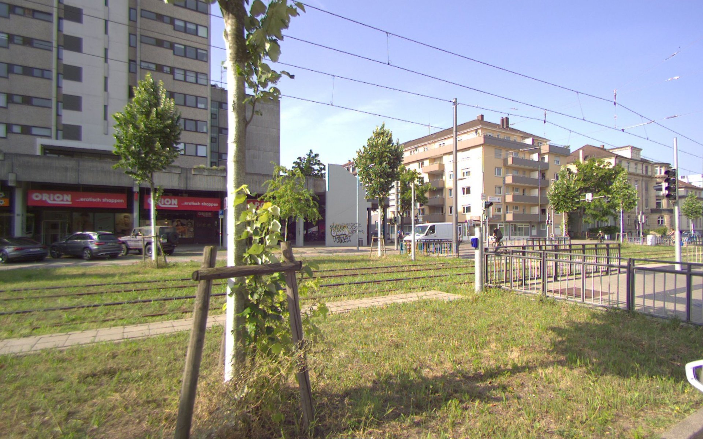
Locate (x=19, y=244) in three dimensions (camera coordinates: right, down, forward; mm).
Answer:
(-18680, 1191, 20147)

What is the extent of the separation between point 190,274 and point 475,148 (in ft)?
169

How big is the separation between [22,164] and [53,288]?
23.4m

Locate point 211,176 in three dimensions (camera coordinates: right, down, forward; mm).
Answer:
(-12336, -3793, 31050)

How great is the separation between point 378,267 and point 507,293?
5834 mm

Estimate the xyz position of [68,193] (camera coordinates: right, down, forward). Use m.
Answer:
(-21.60, -2.09, 27.24)

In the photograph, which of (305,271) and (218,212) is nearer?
(218,212)

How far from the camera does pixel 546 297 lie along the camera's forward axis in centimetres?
670

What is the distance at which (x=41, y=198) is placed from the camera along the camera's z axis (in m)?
26.5

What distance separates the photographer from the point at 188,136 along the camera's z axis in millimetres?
42060

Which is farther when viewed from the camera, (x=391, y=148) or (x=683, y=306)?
(x=391, y=148)

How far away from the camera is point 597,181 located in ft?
200

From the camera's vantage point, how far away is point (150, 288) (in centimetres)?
835

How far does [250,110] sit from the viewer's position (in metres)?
2.42

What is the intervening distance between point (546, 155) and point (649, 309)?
61.5 m

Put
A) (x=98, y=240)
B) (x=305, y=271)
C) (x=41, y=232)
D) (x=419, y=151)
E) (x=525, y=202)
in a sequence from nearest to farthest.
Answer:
(x=305, y=271), (x=98, y=240), (x=41, y=232), (x=525, y=202), (x=419, y=151)

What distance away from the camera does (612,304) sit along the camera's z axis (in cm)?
609

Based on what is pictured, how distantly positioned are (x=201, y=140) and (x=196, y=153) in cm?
167

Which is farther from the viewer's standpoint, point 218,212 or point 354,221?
point 354,221

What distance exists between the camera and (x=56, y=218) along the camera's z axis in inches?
1337

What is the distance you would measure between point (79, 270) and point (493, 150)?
54.7 m

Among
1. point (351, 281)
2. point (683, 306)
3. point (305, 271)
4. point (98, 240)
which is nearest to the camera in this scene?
point (683, 306)

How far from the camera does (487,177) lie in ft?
179
